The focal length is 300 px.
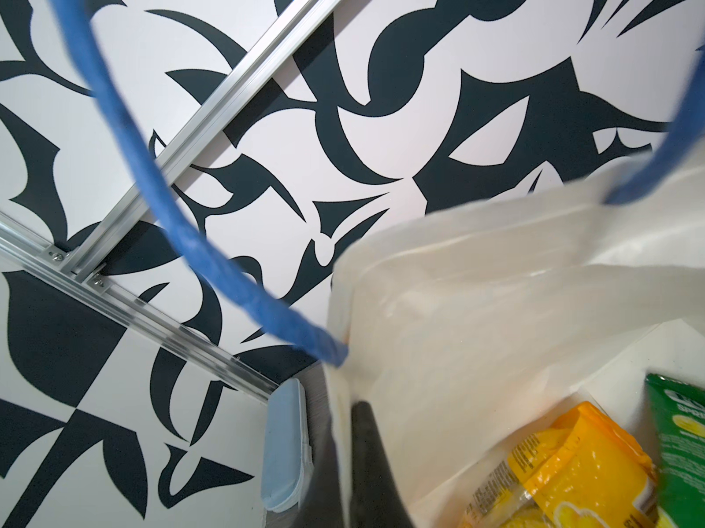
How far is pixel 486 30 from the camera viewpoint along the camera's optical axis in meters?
0.329

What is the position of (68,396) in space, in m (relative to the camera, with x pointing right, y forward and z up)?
(-0.355, 0.364, -0.154)

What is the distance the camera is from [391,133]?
0.378 meters

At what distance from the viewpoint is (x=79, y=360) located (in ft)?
1.271

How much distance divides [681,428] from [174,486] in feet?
1.819

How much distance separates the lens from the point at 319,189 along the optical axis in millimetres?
406

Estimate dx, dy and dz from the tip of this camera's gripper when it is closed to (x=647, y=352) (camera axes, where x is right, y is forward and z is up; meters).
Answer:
(0.229, 0.137, -0.016)

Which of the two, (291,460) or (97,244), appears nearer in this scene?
(97,244)

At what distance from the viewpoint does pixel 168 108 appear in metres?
0.327

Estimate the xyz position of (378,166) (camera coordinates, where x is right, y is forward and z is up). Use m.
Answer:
(0.036, 0.400, 0.125)

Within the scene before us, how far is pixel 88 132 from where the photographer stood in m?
0.330

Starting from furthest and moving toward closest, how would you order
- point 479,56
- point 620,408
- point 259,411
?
1. point 259,411
2. point 479,56
3. point 620,408

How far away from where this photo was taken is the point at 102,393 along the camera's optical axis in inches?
15.46

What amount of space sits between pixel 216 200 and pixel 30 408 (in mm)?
306

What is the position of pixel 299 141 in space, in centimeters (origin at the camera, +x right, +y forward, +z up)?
(-6.6, 36.8, 14.6)

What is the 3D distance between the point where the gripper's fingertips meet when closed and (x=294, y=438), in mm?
428

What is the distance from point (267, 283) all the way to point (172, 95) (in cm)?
26.7

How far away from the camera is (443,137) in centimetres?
38.8

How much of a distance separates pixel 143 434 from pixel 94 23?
468 mm

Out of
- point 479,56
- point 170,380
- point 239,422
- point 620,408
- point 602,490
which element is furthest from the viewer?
point 239,422

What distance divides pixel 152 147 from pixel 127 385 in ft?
1.034

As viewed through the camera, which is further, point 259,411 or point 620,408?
point 259,411

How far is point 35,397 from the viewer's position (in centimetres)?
34.1

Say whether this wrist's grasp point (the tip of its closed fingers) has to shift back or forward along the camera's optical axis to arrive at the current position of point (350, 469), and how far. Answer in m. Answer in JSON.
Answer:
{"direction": "back", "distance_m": 0.026}

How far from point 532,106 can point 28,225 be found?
67.5 centimetres

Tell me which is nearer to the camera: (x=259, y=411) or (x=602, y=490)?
(x=602, y=490)

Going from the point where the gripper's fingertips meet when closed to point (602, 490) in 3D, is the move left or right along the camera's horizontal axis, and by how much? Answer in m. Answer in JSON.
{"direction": "right", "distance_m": 0.171}
